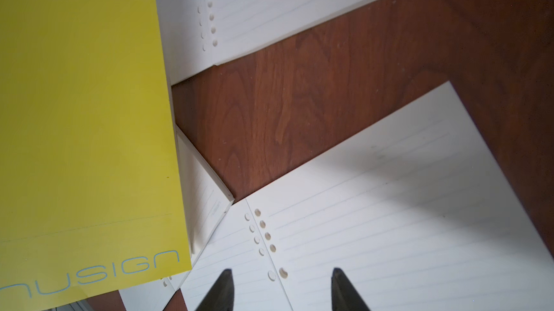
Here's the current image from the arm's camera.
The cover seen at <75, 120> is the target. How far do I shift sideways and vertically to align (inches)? left 6; up 2
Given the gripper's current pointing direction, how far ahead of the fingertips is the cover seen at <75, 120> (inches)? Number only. 4
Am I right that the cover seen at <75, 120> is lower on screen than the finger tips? no
